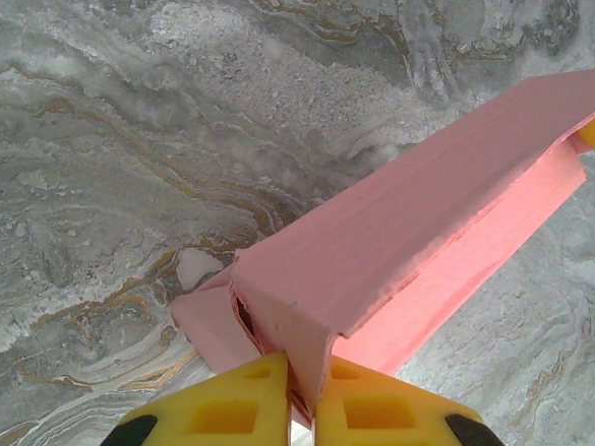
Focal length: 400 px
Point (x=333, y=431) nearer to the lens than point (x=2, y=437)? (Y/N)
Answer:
Y
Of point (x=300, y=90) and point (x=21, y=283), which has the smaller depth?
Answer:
point (x=21, y=283)
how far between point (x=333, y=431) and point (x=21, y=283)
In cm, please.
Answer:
15.0 cm
